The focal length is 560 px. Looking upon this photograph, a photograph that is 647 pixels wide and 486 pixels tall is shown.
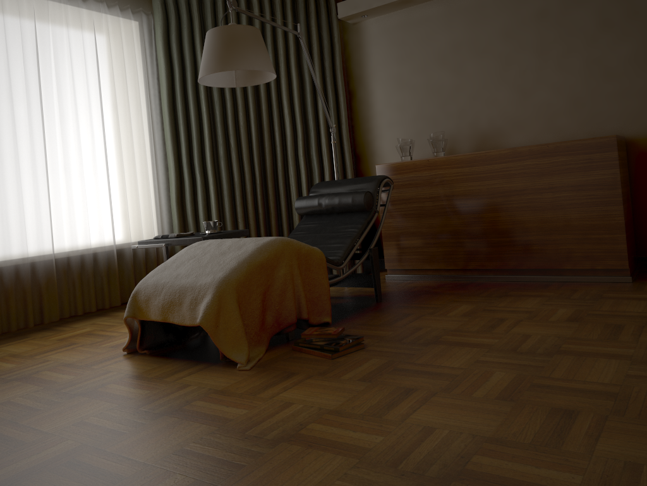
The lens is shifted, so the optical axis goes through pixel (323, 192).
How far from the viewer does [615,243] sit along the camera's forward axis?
11.2 feet

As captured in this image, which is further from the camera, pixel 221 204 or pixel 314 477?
pixel 221 204

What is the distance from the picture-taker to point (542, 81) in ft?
13.2

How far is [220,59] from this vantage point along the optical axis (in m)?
3.02

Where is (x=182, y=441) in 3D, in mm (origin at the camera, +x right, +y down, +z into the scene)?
(-425, 750, 1685)

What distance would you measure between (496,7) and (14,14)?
3.36m

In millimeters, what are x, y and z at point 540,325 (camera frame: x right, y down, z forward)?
(1013, 619, 2605)

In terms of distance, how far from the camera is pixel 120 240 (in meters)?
4.17

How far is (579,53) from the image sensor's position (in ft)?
12.7

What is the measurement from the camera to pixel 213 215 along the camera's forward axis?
14.7ft

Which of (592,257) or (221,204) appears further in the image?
(221,204)

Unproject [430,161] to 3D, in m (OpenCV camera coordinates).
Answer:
(0.78, -0.23, 4.07)

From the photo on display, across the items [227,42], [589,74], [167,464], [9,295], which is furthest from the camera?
[589,74]

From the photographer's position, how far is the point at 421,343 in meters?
2.48

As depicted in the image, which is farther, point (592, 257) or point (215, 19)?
point (215, 19)

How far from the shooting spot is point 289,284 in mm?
2747

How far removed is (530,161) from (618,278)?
2.92 feet

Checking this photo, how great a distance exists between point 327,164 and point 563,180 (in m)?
1.87

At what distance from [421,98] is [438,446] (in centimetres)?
342

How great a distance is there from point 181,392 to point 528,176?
8.50 ft

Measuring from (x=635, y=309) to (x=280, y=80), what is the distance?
310 cm

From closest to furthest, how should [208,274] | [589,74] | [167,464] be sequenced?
[167,464] → [208,274] → [589,74]

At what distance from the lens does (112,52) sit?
4.23 metres
